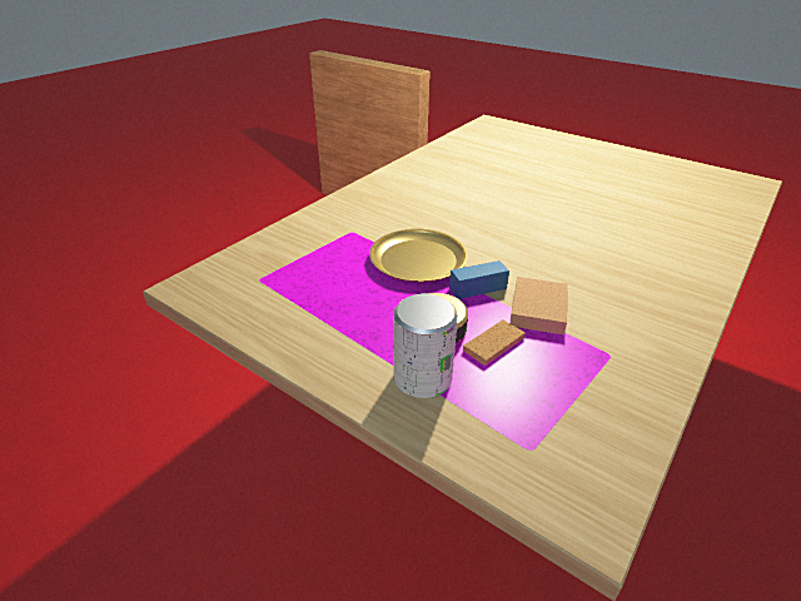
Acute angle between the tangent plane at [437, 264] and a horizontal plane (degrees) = 0
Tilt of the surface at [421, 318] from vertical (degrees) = 90
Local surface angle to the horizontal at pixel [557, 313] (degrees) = 0
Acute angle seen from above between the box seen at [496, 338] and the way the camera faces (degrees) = 48
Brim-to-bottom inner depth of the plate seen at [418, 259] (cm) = 1.3
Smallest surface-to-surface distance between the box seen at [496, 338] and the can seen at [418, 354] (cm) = 3.9
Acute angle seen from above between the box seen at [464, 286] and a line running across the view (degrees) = 19
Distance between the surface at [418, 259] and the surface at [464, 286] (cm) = 12.4
